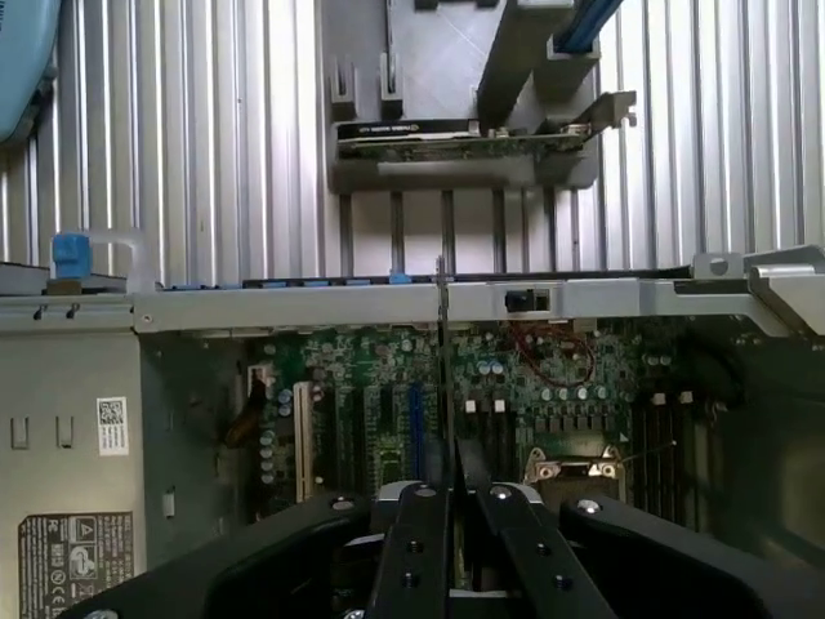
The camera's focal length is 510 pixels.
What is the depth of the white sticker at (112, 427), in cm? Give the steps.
Real size: about 2.6 cm
Endpoints: (111, 397), (114, 455)
Size in pixels = sqrt((114 - 111)^2 + (455 - 397)^2) = 58 px
Distance from the camera = focal length * real size / size in pixels = 510 * 2.6 / 58 = 22.9 cm
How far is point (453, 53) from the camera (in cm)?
38.7
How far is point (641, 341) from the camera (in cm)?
38.0
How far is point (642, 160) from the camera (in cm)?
40.2
